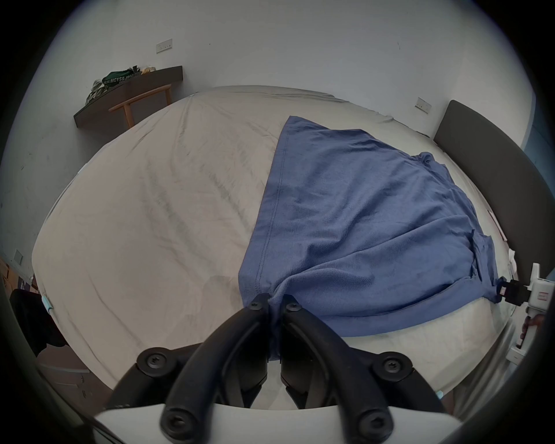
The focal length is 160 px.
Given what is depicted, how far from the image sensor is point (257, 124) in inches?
15.02

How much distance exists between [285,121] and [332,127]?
0.486 ft

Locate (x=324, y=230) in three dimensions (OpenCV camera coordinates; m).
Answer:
(0.053, 0.009, 0.184)

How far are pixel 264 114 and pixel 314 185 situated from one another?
1.190ft

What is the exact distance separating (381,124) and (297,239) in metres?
0.89

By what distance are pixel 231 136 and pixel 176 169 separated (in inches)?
5.95

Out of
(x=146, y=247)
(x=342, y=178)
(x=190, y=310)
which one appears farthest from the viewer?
(x=342, y=178)

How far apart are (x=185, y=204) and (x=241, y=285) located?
0.426 feet

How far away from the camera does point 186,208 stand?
0.19 metres

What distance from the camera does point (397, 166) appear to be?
1.049ft

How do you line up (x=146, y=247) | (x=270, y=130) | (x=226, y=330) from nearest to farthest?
(x=226, y=330) → (x=146, y=247) → (x=270, y=130)

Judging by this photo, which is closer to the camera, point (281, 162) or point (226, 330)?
point (226, 330)

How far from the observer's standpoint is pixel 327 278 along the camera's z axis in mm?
141

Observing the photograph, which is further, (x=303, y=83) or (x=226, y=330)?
(x=303, y=83)

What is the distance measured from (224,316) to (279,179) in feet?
0.62

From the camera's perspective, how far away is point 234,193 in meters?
0.21

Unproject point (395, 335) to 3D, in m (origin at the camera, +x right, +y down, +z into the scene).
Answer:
(0.130, 0.124, 0.122)

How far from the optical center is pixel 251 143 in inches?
12.14

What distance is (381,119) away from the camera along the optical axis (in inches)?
30.24

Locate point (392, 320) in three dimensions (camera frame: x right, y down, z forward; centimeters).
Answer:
(12.4, 10.5, 12.8)

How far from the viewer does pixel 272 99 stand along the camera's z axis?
61.6cm

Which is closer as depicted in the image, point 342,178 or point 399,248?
point 399,248

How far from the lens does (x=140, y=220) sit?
0.17 m
